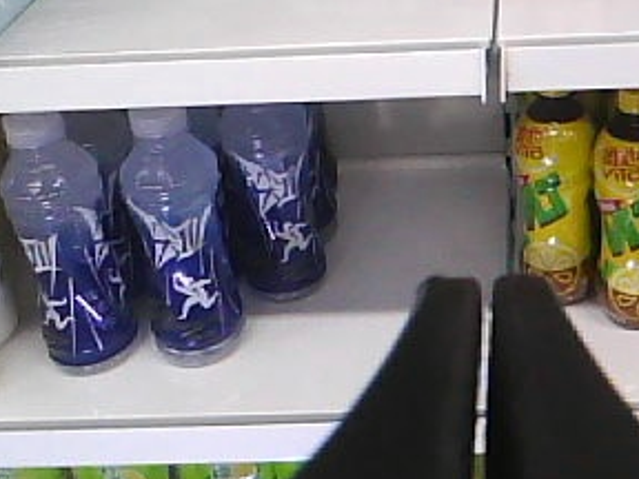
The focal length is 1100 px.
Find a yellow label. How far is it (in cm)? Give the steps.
Pixel: (549, 149)
Edge pixels: (521, 207), (590, 209)
Span in pixels = √((590 - 521)² + (209 - 207)²) = 69 px
Physical span ≈ 5.5 cm
Depth = focal length · physical span / span in pixels = 1100 · 5.5 / 69 = 87.7 cm
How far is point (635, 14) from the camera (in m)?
0.693
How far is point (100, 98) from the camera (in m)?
0.682
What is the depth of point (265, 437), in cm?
81.4
